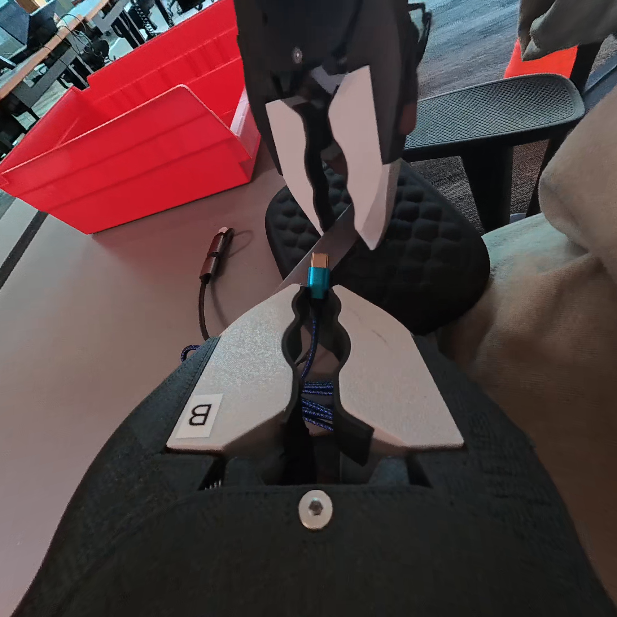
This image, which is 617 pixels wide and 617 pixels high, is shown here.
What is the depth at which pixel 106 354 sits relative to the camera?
0.899 feet

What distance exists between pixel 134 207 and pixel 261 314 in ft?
1.112

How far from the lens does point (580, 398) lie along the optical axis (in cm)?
11.6

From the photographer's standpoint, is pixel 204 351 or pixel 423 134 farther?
pixel 423 134

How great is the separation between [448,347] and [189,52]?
1.560 ft

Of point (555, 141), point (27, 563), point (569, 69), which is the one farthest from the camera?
point (569, 69)

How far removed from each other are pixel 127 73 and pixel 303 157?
41.4cm

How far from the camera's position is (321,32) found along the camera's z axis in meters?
0.127

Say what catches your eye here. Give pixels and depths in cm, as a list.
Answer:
- grey hub [334, 239]: 19.0 cm
- red bin [130, 151]: 28.8 cm
- teal usb-c plug [318, 272]: 13.4 cm

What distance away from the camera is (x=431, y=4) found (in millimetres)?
1839

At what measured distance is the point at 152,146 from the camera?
0.284 meters

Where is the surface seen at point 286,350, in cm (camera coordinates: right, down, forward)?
(-0.7, 1.4, 9.6)

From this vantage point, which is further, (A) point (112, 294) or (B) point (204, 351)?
(A) point (112, 294)

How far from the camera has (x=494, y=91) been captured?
320mm

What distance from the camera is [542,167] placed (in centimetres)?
44.5

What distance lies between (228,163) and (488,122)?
27.5 centimetres

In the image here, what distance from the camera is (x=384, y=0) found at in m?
0.111

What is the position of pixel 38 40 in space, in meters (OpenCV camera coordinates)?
(-1.733, -1.721, 1.943)
